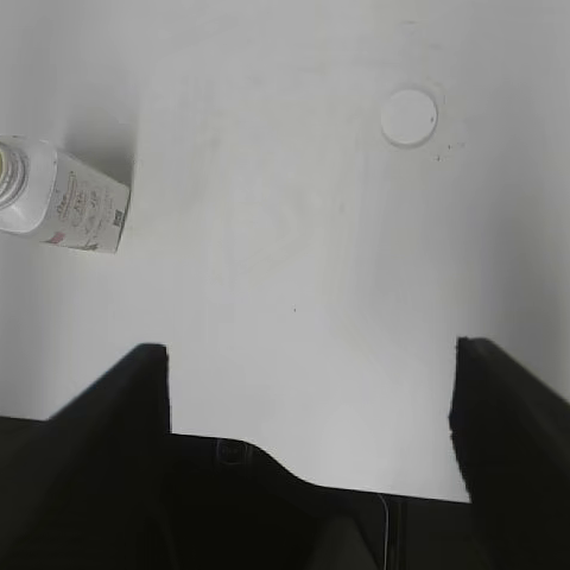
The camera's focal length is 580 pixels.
**How far forward is the cap, measured from the fingertips along where the gripper points? Tell me briefly.**
Still 31.4cm.

**If the gripper moves 50cm in the direction it points, is it still short of the bottle, or not?**
No.

**Would the gripper have to move left or right to meet the bottle? Tell me briefly.**
left

**Do I correct left or right to get aligned with the cap? Tell me briefly.**
Confirmed: right.

